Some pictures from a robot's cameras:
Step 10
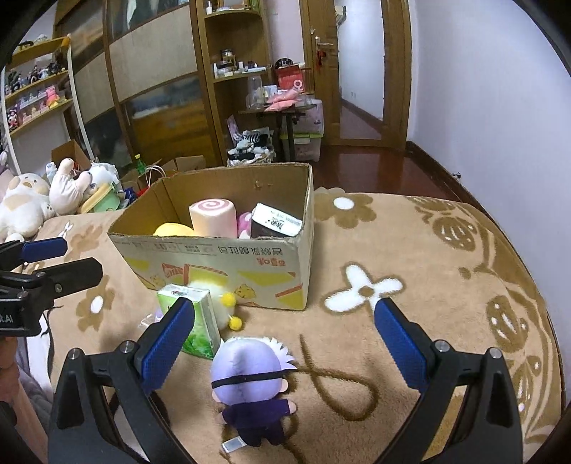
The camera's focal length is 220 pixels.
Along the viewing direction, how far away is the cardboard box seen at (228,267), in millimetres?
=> 203
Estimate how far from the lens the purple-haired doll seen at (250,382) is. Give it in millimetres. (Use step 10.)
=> 145
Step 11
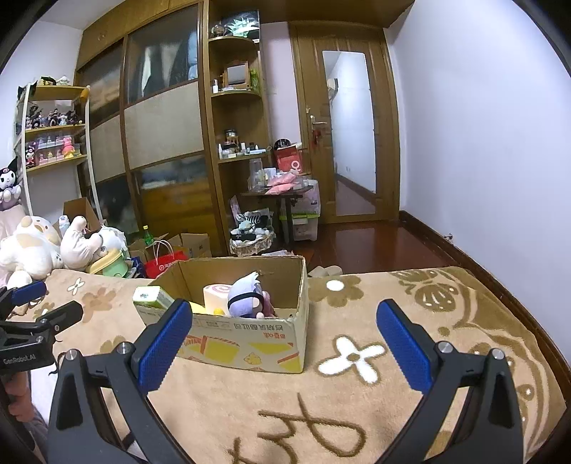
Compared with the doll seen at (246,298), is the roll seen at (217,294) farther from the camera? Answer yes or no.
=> Yes
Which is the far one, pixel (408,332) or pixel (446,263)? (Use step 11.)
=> pixel (446,263)
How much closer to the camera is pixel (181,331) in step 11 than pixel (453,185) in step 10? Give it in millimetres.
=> 1066
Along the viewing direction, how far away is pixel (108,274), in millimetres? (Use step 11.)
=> 760
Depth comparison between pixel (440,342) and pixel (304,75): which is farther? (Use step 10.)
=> pixel (304,75)
